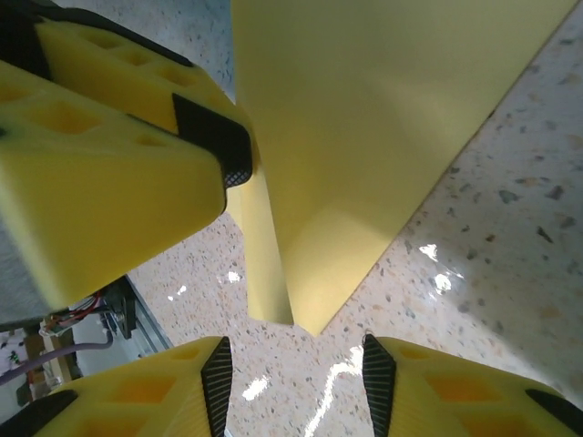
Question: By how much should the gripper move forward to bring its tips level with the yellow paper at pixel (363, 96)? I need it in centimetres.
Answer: 5.1 cm

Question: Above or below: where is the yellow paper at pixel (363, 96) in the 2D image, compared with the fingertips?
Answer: above

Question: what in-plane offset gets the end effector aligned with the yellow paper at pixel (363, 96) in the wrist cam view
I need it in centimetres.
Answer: right 2.1 cm, up 5.8 cm

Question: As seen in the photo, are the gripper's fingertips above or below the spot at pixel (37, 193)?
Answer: below

